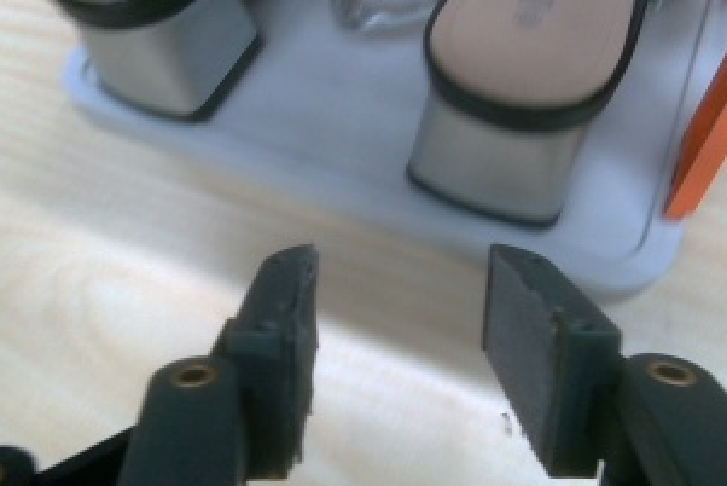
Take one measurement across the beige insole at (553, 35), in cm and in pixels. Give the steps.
Actual size ≈ 4.8 cm
Endpoints: (431, 35), (626, 35)
Size in pixels = 626 − 431 = 195 px
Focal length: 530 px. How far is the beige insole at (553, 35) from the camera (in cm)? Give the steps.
Depth = focal length × actual size ÷ size in pixels = 530 × 4.8 ÷ 195 = 13.0 cm
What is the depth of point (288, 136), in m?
0.189
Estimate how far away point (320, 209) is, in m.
0.189
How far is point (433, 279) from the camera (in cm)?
17.3
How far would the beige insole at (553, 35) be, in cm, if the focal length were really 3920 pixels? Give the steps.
Depth = focal length × actual size ÷ size in pixels = 3920 × 4.8 ÷ 195 = 96.5 cm
